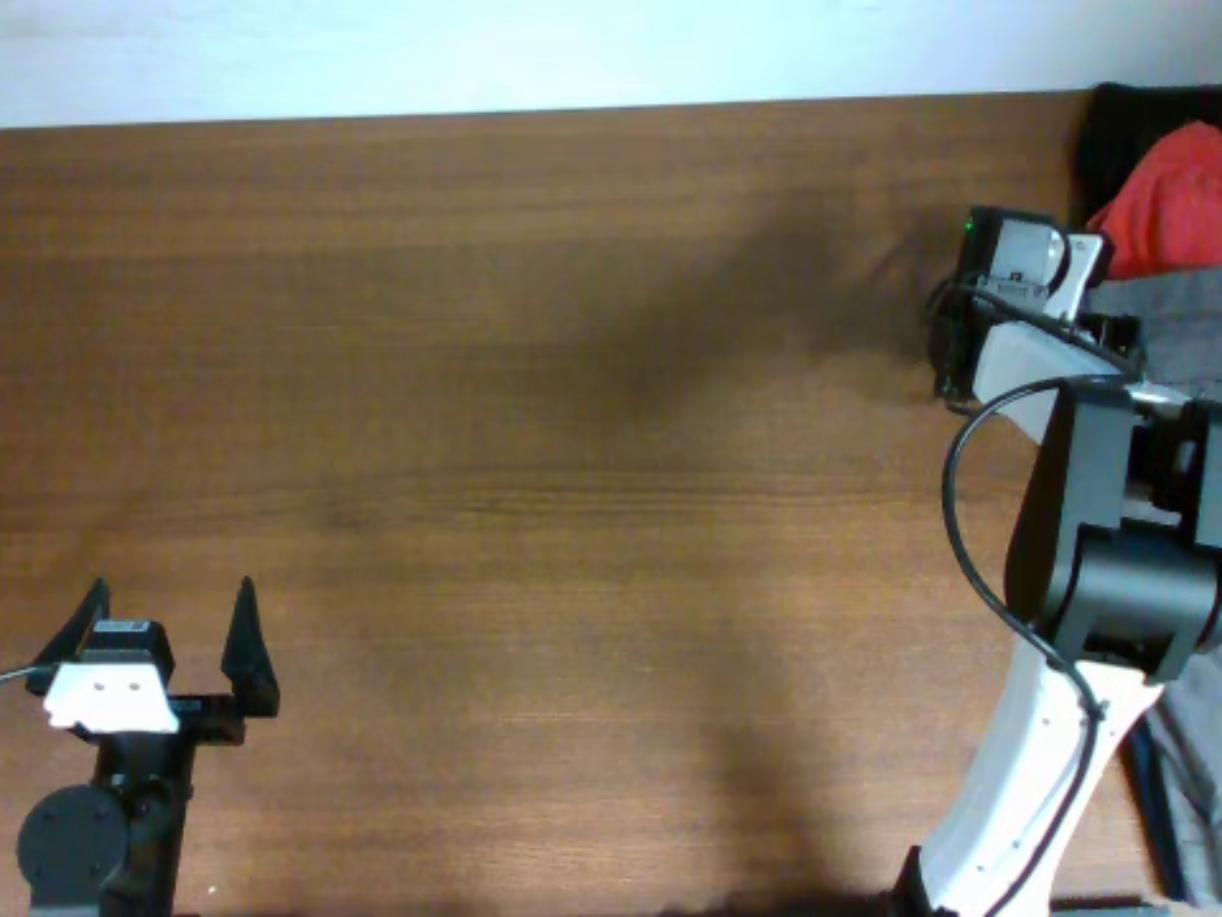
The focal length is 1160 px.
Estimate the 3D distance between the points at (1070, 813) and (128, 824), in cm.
50.1
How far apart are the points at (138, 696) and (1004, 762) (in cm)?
49.8
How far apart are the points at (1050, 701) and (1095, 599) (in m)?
0.067
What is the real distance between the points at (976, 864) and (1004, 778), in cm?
6.1
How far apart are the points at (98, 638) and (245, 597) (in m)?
0.106
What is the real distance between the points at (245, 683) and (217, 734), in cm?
3.8
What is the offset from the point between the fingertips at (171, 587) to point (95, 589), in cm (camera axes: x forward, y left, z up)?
-0.7, 4.8, -0.1
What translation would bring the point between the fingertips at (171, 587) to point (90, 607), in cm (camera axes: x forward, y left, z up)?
-1.6, 4.8, -1.1
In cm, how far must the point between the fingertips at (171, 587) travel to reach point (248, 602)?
5.6
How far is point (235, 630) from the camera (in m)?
0.723
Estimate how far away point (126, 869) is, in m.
0.602
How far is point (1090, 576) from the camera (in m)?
0.560
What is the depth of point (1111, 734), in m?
0.602
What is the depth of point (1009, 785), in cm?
62.8
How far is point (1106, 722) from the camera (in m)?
0.597
